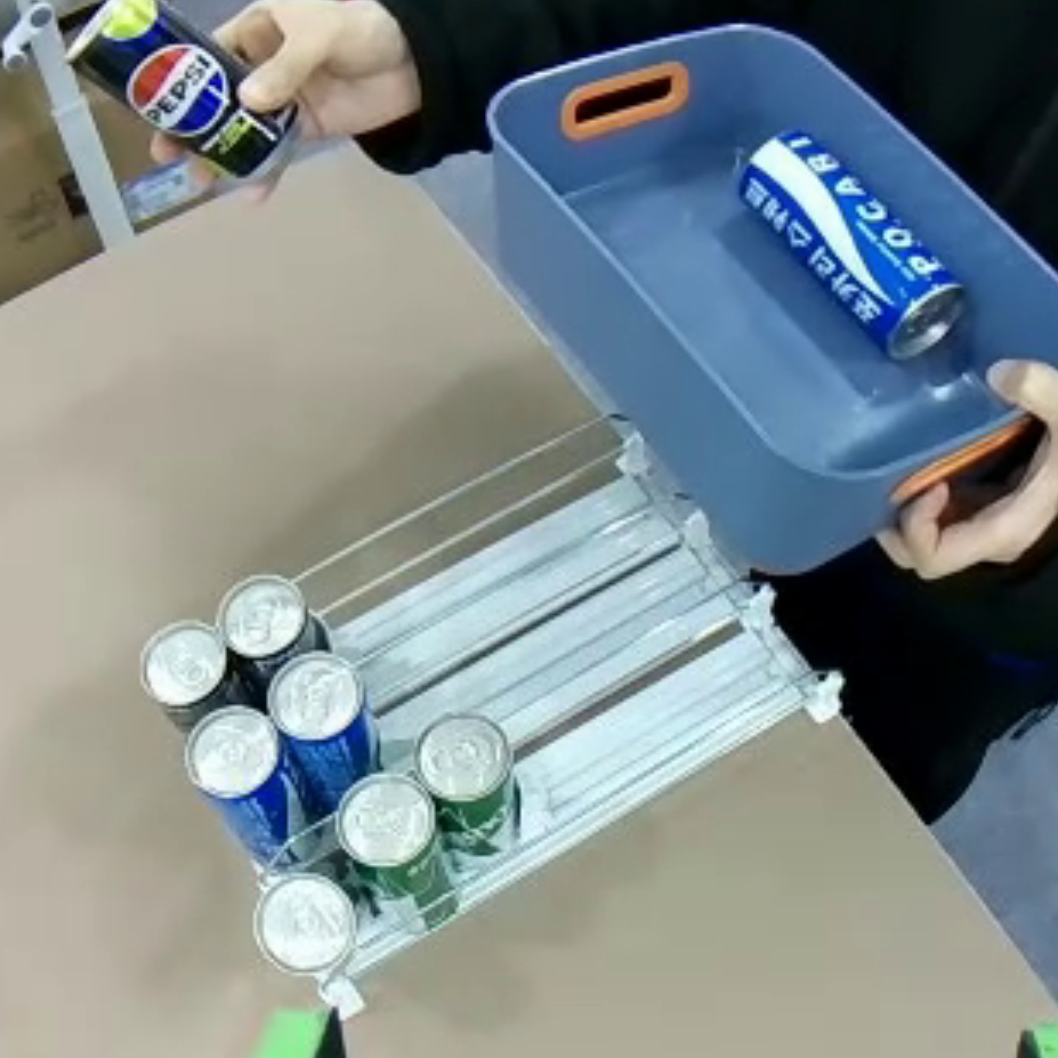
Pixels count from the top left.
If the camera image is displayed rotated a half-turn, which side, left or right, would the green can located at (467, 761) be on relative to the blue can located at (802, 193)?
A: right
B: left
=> A
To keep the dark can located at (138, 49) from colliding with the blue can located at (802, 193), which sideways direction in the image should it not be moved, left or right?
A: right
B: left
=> A
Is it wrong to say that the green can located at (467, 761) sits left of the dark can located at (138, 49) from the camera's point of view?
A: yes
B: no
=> A
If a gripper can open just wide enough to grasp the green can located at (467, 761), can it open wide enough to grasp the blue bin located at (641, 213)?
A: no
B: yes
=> A
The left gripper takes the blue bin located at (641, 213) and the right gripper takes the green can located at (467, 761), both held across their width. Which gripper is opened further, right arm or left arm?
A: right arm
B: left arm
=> B
